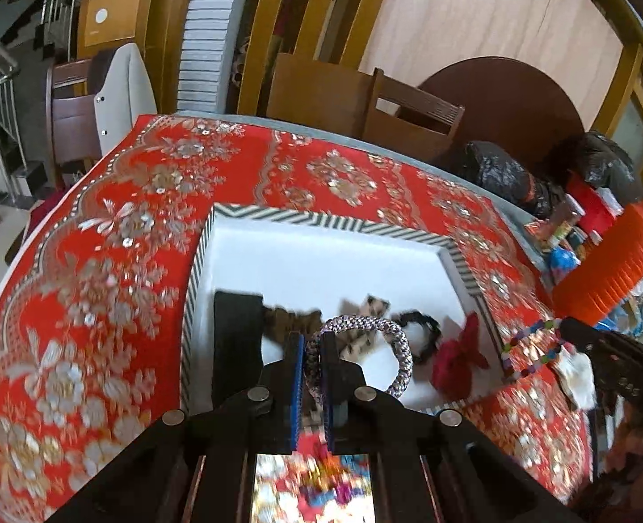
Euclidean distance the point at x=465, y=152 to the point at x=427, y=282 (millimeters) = 735
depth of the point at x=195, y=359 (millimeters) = 195
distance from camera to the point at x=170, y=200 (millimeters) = 318
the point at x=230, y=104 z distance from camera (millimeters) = 1047
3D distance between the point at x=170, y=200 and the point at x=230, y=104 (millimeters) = 986
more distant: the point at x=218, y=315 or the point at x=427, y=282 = point at x=427, y=282
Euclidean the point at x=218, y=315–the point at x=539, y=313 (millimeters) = 522
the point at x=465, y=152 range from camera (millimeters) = 825
